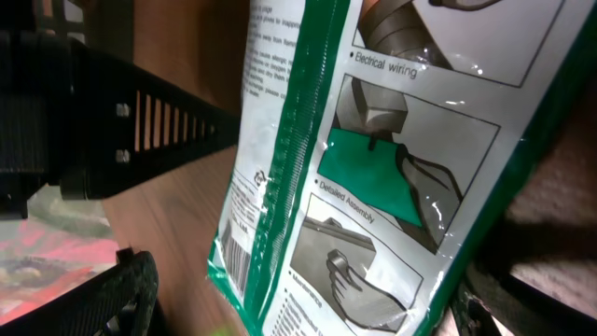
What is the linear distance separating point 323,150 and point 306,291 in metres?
0.06

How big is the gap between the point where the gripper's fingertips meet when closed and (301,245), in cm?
3.7

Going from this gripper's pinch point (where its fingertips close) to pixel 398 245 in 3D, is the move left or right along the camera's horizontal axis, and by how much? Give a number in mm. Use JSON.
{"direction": "right", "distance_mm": 34}

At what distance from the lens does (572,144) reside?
0.07m

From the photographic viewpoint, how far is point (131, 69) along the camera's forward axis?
125 mm

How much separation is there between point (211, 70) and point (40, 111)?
0.391ft

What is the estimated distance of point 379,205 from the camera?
0.10 metres

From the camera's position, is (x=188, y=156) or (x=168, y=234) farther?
(x=168, y=234)

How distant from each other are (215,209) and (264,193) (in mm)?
95

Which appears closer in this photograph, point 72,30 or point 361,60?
point 361,60

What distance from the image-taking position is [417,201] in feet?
0.30

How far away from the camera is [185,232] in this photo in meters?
0.28

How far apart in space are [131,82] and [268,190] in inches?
2.93

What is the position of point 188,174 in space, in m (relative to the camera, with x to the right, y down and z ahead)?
(-0.090, 0.006, 0.254)

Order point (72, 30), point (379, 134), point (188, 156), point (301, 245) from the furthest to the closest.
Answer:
point (72, 30)
point (188, 156)
point (301, 245)
point (379, 134)

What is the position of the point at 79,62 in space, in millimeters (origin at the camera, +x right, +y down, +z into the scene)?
(-75, -36, 104)

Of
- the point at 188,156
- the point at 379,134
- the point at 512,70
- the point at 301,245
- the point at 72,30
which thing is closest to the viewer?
the point at 512,70

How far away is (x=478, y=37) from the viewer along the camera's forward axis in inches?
2.90

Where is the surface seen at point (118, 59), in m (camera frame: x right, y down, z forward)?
(-0.071, -0.043, 0.121)

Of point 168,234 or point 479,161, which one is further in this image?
point 168,234

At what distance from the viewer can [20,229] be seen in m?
0.69

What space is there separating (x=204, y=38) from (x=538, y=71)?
0.19 m

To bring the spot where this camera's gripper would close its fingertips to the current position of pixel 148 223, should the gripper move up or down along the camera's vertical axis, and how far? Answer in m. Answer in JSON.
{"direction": "down", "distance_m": 0.035}

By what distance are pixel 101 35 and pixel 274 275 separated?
0.967ft

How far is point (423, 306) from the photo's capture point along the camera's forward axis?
9.7 centimetres

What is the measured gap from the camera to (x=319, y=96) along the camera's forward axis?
0.371 feet

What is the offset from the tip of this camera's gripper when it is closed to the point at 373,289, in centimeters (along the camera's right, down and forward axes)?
(2.8, 1.0, 1.4)
